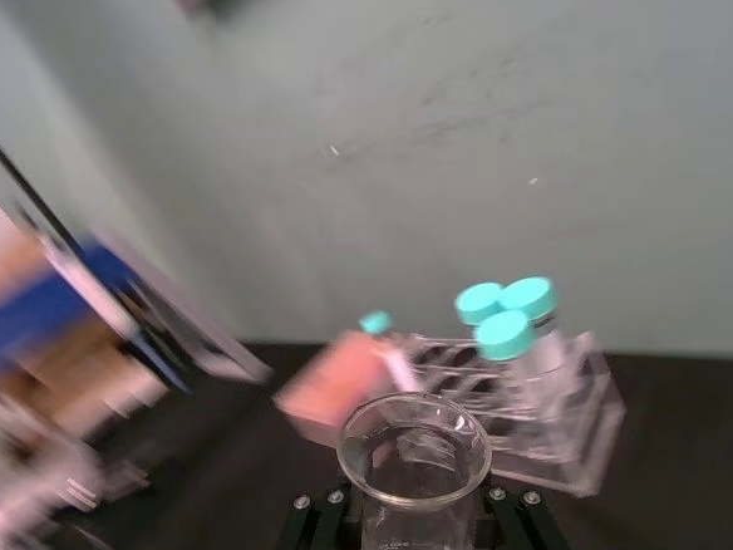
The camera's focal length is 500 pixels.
From the camera's point of view, how much farther is the point at x=438, y=283 than the point at x=388, y=109?
Answer:
It's 0.162 m deeper.
In this picture, how far from the camera is the point at x=116, y=470?
Answer:
Depth: 0.649 m.
What's the depth of the point at x=668, y=445 in this frame?
Answer:
0.320 m from the camera.
So how far away from us is the point at x=133, y=534 in this picture?
Answer:
Looks like 0.521 m.
What distance is the point at x=374, y=192 from the camera at?
Answer:
0.870 m.
